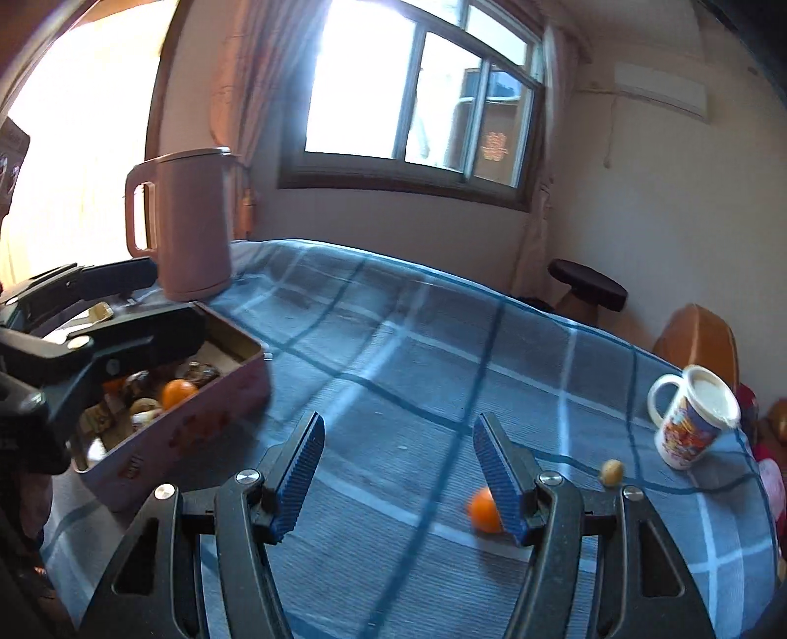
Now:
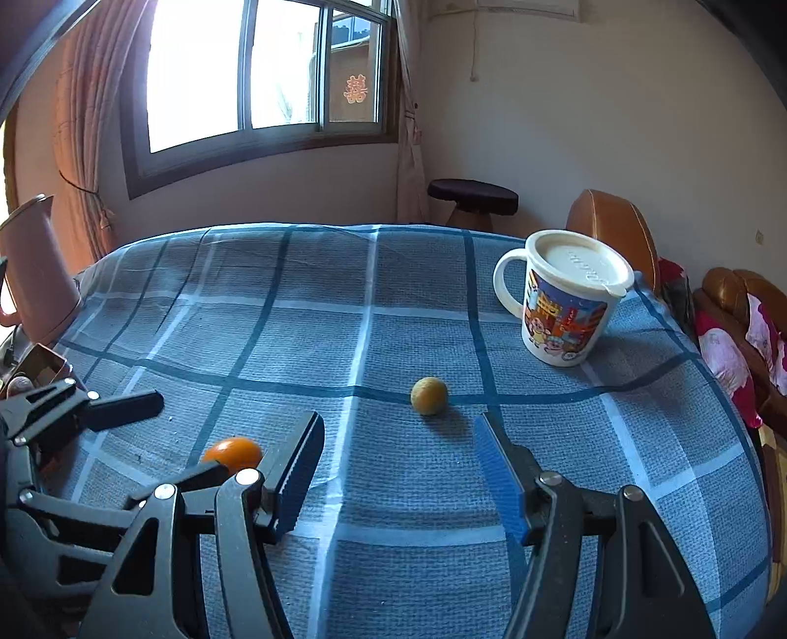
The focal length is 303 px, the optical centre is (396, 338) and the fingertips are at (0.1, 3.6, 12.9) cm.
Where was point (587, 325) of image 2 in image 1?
[704, 442]
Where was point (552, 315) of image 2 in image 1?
[687, 431]
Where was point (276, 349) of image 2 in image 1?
[497, 408]
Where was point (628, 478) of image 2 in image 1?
[704, 550]
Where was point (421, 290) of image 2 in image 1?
[599, 388]
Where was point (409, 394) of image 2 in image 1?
[600, 470]
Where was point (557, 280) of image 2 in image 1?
[700, 409]
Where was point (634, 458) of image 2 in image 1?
[709, 537]
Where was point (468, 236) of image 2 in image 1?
[633, 350]
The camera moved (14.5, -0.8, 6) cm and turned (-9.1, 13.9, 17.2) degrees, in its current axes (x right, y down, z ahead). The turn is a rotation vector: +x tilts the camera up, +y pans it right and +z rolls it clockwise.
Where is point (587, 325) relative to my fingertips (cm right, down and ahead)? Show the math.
Same point in image 1: (704, 442)
Lens distortion: too large to triangulate
Depth by eye ≈ 20.4 cm
Right of the camera ≈ 14.9 cm
Down from the camera ≈ -1.1 cm
From the fingertips = (right, down, depth) - fingertips = (14.9, -1.1, 20.4) - (0.1, 3.6, 12.9) = (14.8, -4.7, 7.5) cm
Between the fingers? no
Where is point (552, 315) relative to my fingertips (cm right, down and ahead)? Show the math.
Same point in image 1: (687, 431)
Lens distortion: too large to triangulate
Depth by eye ≈ 21.5 cm
Right of the camera ≈ 12.2 cm
Down from the camera ≈ -1.8 cm
From the fingertips = (right, down, depth) - fingertips = (12.2, -1.8, 21.5) - (0.1, 3.6, 12.9) = (12.1, -5.4, 8.6) cm
Between the fingers? no
